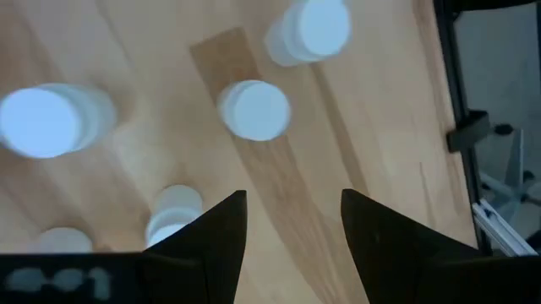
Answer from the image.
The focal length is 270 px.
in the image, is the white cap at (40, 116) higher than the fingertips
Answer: Yes.
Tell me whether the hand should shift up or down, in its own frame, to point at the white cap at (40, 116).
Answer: Up.
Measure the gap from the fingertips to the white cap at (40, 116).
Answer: Roughly 135 mm.
